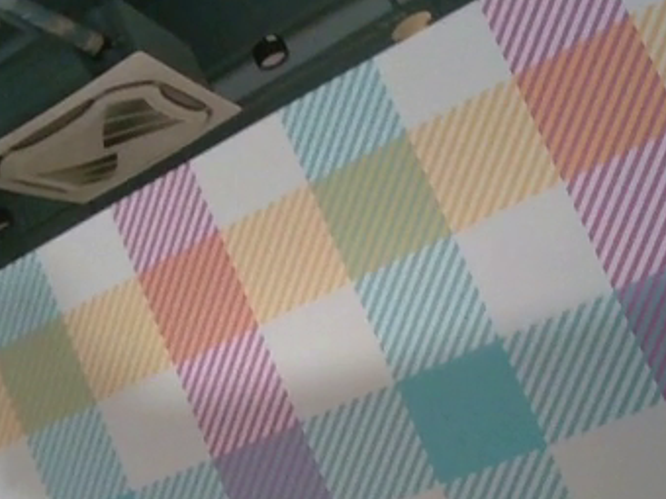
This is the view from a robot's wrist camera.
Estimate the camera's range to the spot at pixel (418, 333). 60.3 cm
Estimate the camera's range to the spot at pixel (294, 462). 62.3 cm
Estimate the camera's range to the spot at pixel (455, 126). 60.6 cm
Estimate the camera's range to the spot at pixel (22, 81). 281.7 cm
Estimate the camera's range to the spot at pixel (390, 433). 60.3 cm
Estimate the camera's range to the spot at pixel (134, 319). 67.2 cm
